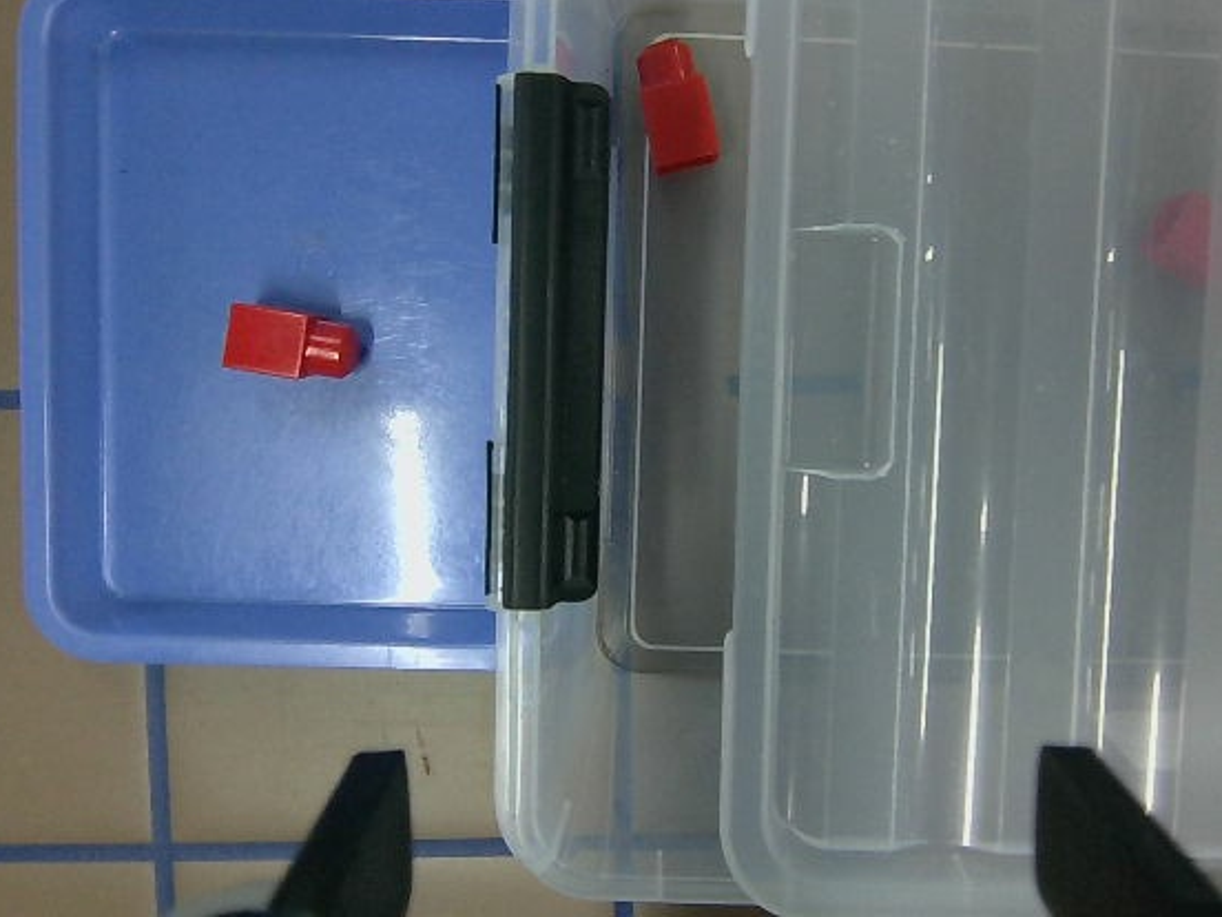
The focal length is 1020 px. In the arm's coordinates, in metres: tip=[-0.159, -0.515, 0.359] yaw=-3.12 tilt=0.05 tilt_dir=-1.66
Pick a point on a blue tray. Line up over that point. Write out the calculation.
Blue tray: at (249, 131)
Where the gripper would land: (671, 461)
Offset right in the image ≈ -0.208 m
Offset up in the image ≈ 0.165 m
Image right, in the arm's axes = (cos(yaw), sin(yaw)) = (cos(-3.12), sin(-3.12)) = (-1.000, -0.022)
Image up, in the arm's axes = (-sin(yaw), cos(yaw)) = (0.022, -1.000)
Move = offset right · image right + offset up · image up = -0.208 · (-1.000, -0.022) + 0.165 · (0.022, -1.000) = (0.212, -0.160) m
Target = tip + move = (-0.159, -0.515) + (0.212, -0.160) = (0.053, -0.675) m
Length of the move = √(0.212² + (-0.160)²) = 0.266 m
Already lined up (within 0.02 m)? 0.266 ≥ 0.02, so no
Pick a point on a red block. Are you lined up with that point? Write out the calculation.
Red block: at (277, 342)
Where the gripper would land: (671, 461)
Offset right in the image ≈ -0.186 m
Offset up in the image ≈ 0.061 m
Image right, in the arm's axes = (cos(yaw), sin(yaw)) = (cos(-3.12), sin(-3.12)) = (-1.000, -0.022)
Image up, in the arm's axes = (-sin(yaw), cos(yaw)) = (0.022, -1.000)
Move = offset right · image right + offset up · image up = -0.186 · (-1.000, -0.022) + 0.061 · (0.022, -1.000) = (0.187, -0.057) m
Target = tip + move = (-0.159, -0.515) + (0.187, -0.057) = (0.028, -0.572) m
Length of the move = √(0.187² + (-0.057)²) = 0.195 m
Lined up (within 0.02 m)? 0.195 ≥ 0.02, so no
